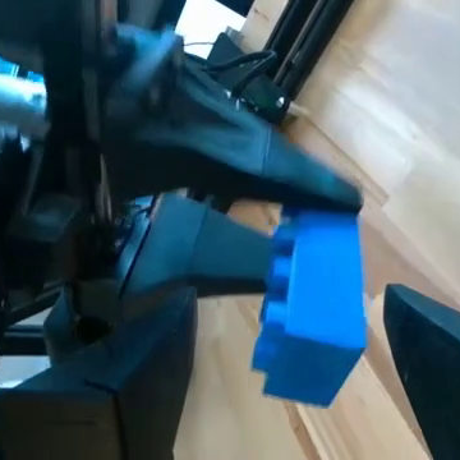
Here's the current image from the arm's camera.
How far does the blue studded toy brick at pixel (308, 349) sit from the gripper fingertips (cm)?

1.4

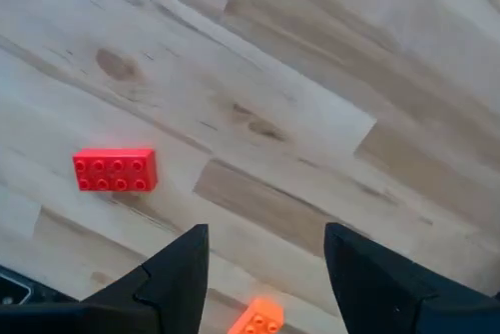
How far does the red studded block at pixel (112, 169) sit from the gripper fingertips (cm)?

20.1

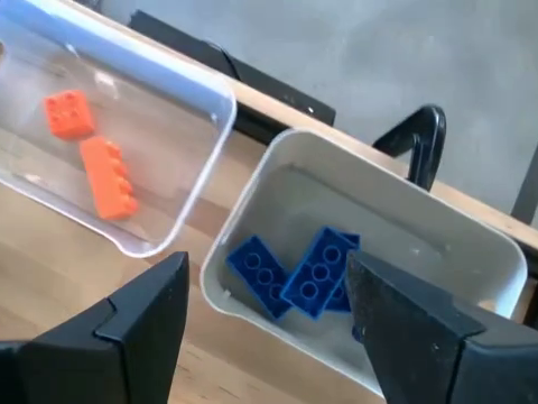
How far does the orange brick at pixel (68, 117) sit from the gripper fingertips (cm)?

26.8

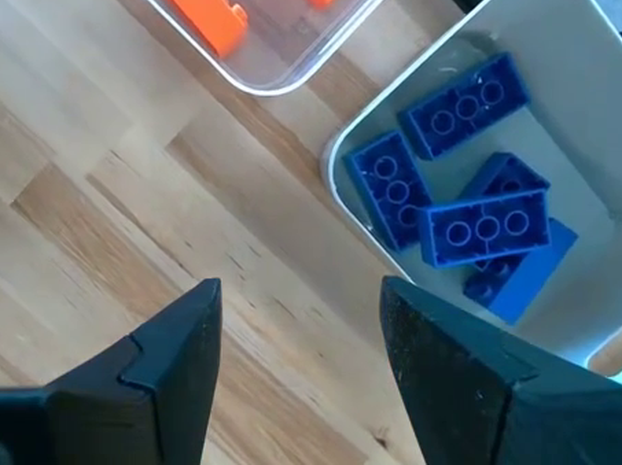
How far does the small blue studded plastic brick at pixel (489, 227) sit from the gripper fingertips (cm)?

17.6

